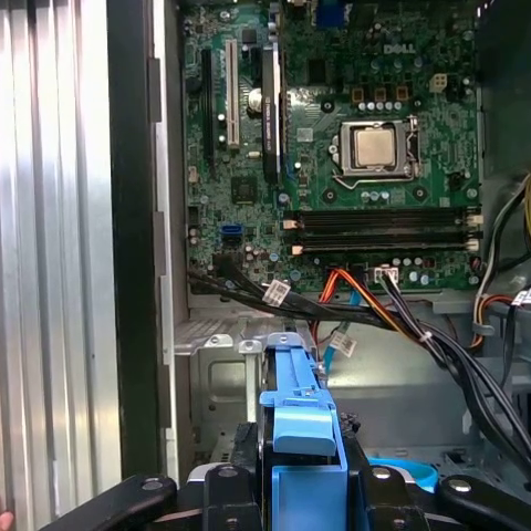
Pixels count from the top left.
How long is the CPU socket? 2.8 inches
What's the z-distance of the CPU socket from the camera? 14.1 inches
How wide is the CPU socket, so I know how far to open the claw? 2.0 inches
